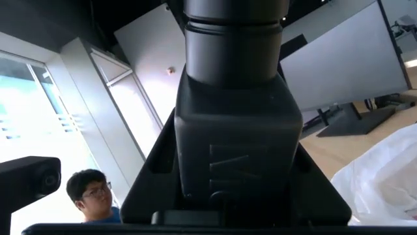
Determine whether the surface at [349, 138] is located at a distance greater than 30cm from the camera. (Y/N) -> Y
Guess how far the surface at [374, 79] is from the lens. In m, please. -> Close to 0.659m.
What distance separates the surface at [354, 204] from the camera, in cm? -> I'd estimate 38.6cm.
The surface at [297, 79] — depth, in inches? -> Approximately 40.1in.
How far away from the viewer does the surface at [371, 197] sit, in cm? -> The camera is 39.8cm from the surface at [371, 197].
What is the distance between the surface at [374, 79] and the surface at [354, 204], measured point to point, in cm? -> I'd say 46.6cm.
